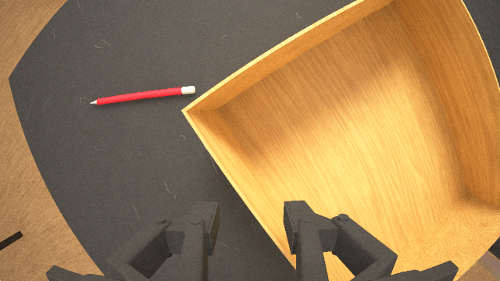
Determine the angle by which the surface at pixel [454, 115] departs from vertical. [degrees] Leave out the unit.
0
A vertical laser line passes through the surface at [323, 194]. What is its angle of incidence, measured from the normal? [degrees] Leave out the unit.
0
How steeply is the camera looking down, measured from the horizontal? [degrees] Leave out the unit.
81
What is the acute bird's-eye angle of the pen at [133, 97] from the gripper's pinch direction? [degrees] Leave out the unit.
2
